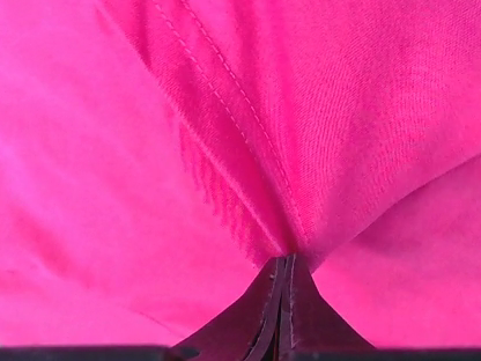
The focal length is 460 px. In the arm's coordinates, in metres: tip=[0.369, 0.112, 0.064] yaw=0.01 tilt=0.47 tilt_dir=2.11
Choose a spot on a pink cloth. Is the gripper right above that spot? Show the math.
Pink cloth: pixel (428, 110)
Where the gripper would land: (298, 241)
Error right in the image ≈ 0.039 m
Error up in the image ≈ 0.046 m
Image right, in the arm's axes = (cos(yaw), sin(yaw)) = (cos(0.01), sin(0.01)) = (1.000, 0.010)
Image up, in the arm's axes = (-sin(yaw), cos(yaw)) = (-0.010, 1.000)
Move = error right × image right + error up × image up = 0.039 × (1.000, 0.010) + 0.046 × (-0.010, 1.000) = (0.039, 0.046) m
New position = tip + move = (0.369, 0.112) + (0.039, 0.046) = (0.408, 0.158) m
Distance to move = √(0.039² + 0.046²) = 0.060 m
Lined up (within 0.02 m)? 0.060 ≥ 0.02, so no
